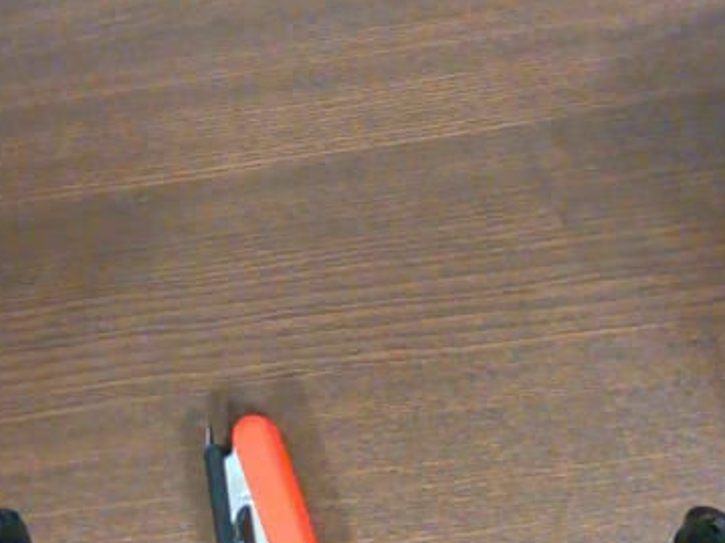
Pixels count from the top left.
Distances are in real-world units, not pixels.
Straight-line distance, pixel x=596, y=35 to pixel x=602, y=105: 4 cm.
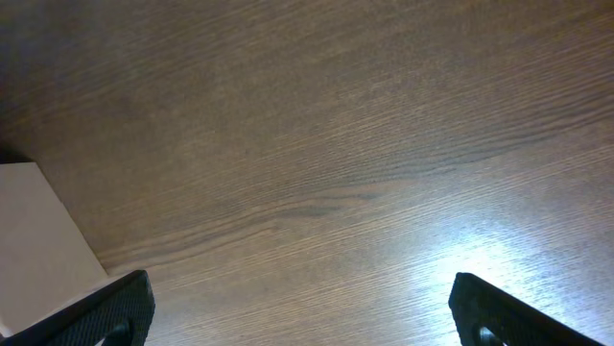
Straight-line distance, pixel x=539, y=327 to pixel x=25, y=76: 41 cm.
